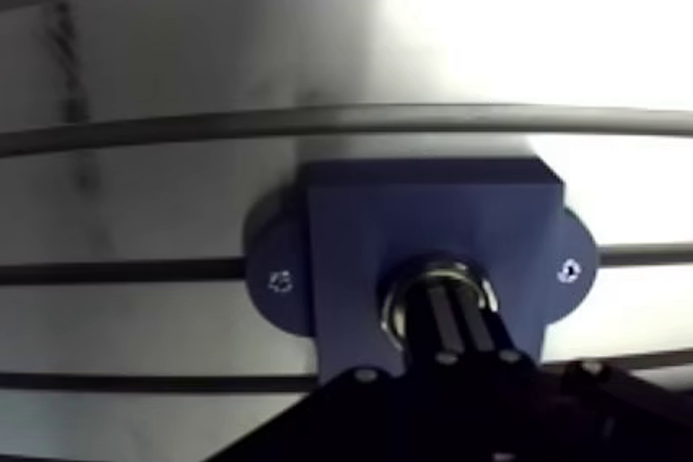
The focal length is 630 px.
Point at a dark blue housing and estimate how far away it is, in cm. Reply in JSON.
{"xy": [352, 251], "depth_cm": 18.1}
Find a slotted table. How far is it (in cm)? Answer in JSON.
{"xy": [140, 137], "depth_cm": 19.5}
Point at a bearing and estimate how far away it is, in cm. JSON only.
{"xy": [396, 303], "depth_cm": 18.2}
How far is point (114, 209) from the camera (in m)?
0.200
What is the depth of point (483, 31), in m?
0.176
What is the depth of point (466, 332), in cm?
15.1
